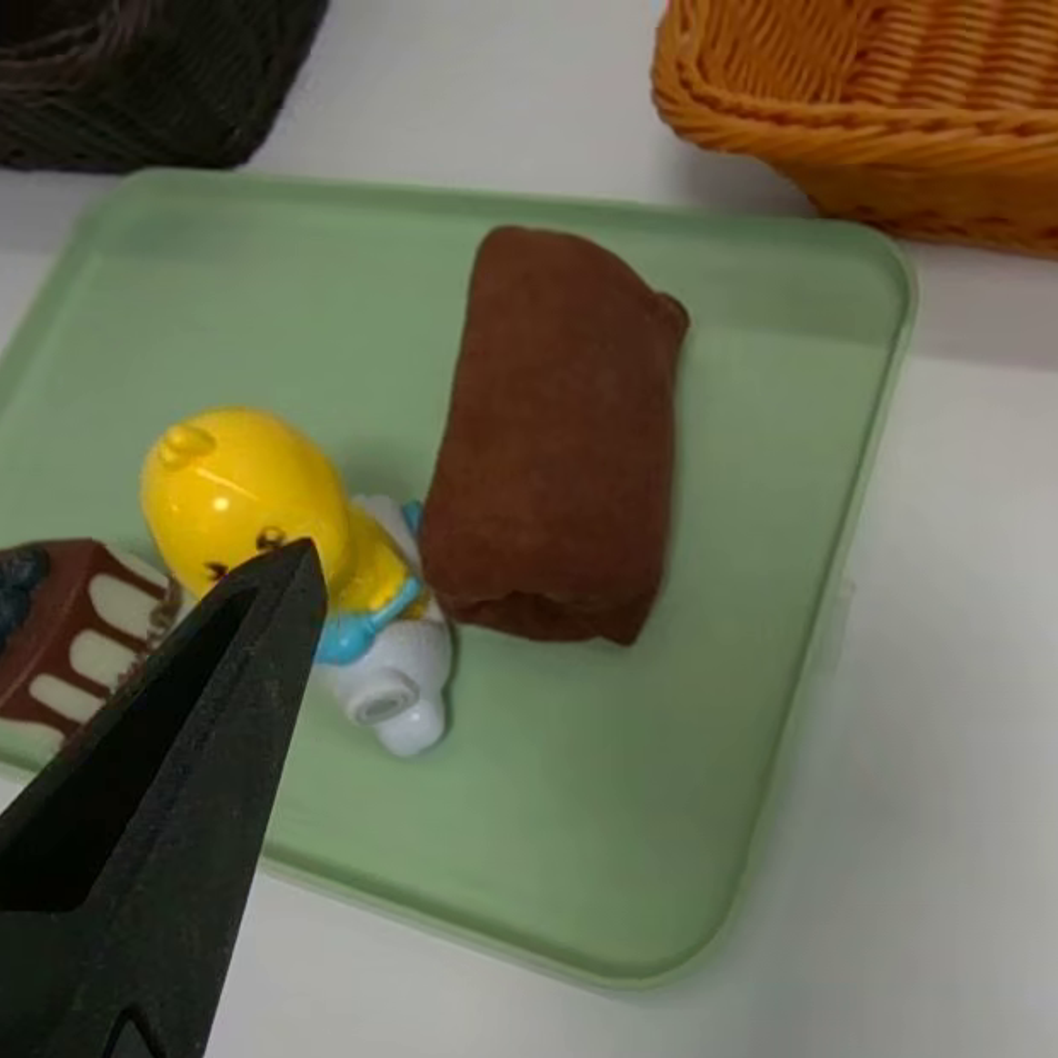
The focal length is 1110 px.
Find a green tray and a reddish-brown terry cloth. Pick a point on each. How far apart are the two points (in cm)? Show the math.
Green tray: pixel (263, 292), depth ≈ 46.9 cm
Reddish-brown terry cloth: pixel (543, 531), depth ≈ 31.6 cm
Difference across the image ≈ 17.5 cm
Depth difference = 46.9 - 31.6 = 15.3 cm
Total distance = sqrt(difference across the image^2 + depth difference^2) = sqrt(17.5^2 + 15.3^2) = 23.2 cm
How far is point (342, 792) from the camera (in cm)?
36.8
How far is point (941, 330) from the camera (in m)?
0.379
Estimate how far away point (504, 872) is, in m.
0.343
